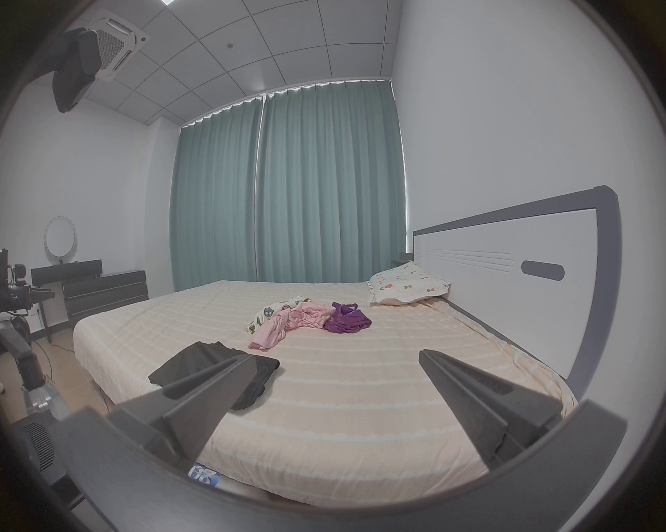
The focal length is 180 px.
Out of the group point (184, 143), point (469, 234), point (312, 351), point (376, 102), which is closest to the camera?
point (312, 351)

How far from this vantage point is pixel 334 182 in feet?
6.042

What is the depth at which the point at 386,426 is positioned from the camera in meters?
0.259

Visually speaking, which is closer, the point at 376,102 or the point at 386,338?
the point at 386,338

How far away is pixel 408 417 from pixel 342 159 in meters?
2.128

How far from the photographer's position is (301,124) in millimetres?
1799

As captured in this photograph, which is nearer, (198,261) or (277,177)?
(277,177)

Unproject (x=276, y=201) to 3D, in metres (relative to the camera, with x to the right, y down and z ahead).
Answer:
(-0.633, -0.749, 1.935)

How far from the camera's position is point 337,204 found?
1.866 metres

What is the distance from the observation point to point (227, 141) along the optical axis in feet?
6.290

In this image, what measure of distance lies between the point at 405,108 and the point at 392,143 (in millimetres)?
407

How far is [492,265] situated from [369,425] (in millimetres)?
665

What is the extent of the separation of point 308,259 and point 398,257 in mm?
975

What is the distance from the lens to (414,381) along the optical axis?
1.221 feet

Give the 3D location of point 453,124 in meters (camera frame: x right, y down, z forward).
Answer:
(0.642, -0.759, 0.688)

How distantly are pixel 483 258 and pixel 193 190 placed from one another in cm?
314.2

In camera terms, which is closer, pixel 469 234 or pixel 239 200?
pixel 469 234

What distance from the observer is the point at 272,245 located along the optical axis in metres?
1.999

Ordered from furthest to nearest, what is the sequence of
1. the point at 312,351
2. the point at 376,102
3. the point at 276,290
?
the point at 376,102, the point at 276,290, the point at 312,351

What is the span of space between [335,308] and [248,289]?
0.957 m

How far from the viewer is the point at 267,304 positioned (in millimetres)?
1036

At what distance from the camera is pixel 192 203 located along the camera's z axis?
2.070 meters

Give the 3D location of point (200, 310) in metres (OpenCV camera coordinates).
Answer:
(-0.735, 0.245, 0.852)
